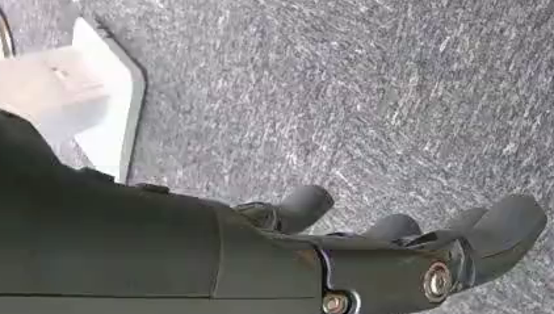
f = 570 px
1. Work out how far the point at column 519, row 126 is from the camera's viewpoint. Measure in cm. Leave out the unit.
61.3
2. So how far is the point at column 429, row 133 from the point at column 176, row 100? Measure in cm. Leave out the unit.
56.0
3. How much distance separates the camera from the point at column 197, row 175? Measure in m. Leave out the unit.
1.108
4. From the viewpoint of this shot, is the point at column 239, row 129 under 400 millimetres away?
Nope
